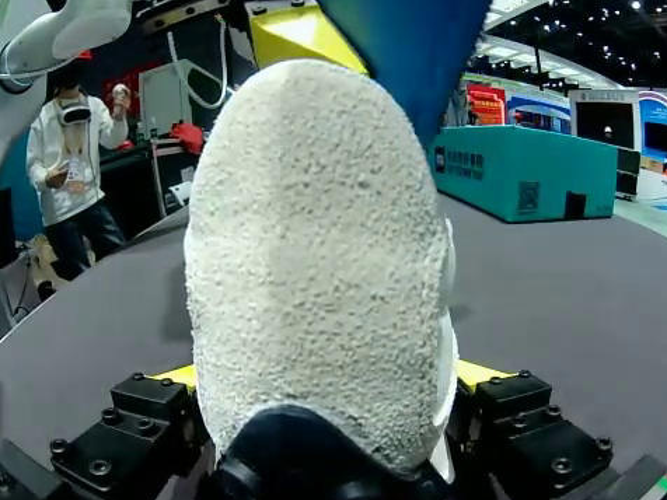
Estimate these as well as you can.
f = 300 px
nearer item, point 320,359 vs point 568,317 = point 320,359
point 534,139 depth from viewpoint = 0.329 metres
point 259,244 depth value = 0.051 metres
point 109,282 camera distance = 0.283 metres
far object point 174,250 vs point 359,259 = point 174,250
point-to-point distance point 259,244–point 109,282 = 0.348 metres
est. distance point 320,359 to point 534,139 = 0.438 metres
